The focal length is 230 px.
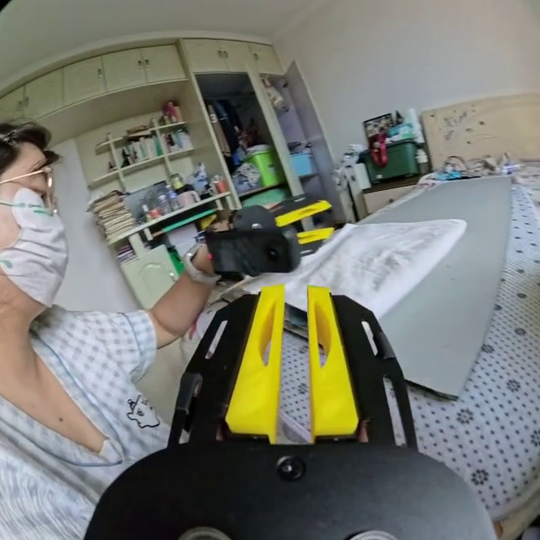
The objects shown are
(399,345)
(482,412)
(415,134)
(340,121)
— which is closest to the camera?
(482,412)

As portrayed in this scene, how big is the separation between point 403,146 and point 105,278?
4589 mm

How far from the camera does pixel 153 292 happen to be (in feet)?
9.127

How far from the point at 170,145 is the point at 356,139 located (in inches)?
119.78

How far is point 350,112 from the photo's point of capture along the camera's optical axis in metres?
3.160

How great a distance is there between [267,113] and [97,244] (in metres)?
3.291

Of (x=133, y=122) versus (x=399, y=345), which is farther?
(x=133, y=122)

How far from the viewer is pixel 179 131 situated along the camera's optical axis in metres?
3.430

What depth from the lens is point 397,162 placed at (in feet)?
8.478

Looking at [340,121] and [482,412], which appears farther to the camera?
[340,121]

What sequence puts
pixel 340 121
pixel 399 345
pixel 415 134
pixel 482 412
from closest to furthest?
pixel 482 412
pixel 399 345
pixel 415 134
pixel 340 121

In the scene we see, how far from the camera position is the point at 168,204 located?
9.649 ft

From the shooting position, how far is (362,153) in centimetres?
292.6

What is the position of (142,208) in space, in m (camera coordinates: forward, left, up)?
(2.939, 1.797, 0.893)

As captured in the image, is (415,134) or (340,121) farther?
(340,121)

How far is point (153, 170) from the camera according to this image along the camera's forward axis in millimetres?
3365

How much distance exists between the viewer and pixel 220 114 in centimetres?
320.4

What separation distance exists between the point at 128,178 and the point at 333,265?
150.94 inches

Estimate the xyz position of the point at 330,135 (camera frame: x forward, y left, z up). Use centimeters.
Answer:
(358.6, -100.3, 239.5)

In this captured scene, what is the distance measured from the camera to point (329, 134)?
3601 millimetres

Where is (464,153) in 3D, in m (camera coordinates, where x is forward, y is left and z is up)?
(2.048, -2.404, 1.586)

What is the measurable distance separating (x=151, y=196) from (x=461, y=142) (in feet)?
13.856

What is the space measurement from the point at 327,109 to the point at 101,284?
4.620 meters
